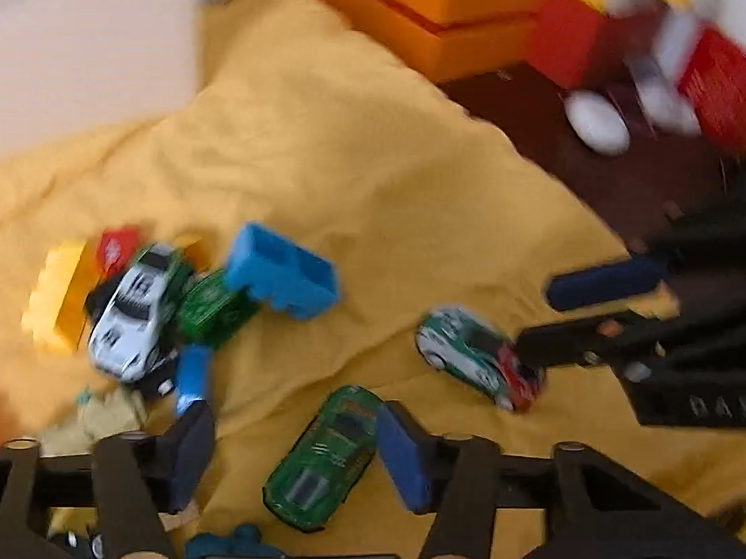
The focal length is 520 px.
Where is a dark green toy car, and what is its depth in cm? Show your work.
Position in the image: (324, 459)
Endpoints: (299, 437), (358, 480)
Span in pixels = sqrt((358 - 299)^2 + (480 - 437)^2) = 73 px
True span: about 2.8 cm
Distance = focal length * true span / span in pixels = 520 * 2.8 / 73 = 19.9 cm
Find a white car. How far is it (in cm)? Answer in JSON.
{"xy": [135, 316], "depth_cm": 20.5}
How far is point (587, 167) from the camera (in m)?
0.332
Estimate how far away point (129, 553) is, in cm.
6.1
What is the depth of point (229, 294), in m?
0.223
